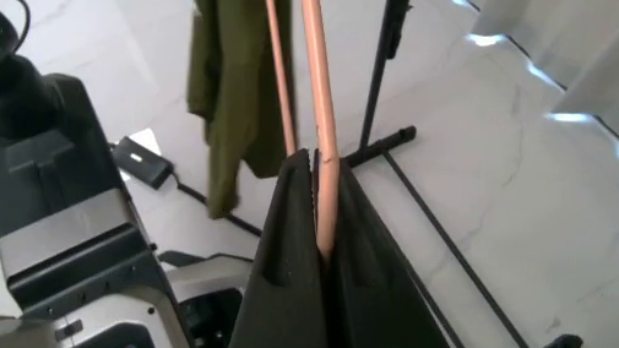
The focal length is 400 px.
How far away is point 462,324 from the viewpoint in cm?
108.1

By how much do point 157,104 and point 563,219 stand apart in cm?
133.5

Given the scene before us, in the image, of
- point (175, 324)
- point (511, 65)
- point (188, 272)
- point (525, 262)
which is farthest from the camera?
point (511, 65)

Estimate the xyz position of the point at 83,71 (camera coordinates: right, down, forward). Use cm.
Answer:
(-83.6, -38.0, 140.6)

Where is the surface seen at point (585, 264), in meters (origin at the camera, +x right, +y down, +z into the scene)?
(0.763, 0.250, 1.154)

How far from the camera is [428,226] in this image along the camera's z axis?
1.203 metres

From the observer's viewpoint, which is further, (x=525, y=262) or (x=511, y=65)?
(x=511, y=65)

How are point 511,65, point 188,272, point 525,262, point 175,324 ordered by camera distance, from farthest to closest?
1. point 511,65
2. point 525,262
3. point 188,272
4. point 175,324

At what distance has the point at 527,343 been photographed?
1.058m

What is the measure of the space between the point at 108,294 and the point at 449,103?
1266 mm

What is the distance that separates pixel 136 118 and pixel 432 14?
118.6cm

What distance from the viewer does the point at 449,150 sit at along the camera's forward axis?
1.320 metres

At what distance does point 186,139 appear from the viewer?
1302mm

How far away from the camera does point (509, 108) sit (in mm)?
1389

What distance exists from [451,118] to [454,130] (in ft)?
0.162

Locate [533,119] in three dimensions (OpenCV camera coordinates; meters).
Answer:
(0.739, -0.181, 1.367)

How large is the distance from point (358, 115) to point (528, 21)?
0.665 meters

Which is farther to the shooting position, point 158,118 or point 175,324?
point 158,118

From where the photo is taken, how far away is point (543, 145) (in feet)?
4.343

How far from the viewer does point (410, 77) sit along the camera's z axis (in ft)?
4.765

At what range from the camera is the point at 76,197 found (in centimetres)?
43.4

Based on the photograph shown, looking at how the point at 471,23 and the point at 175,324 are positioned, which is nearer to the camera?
the point at 175,324

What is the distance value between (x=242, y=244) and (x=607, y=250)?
1035 millimetres
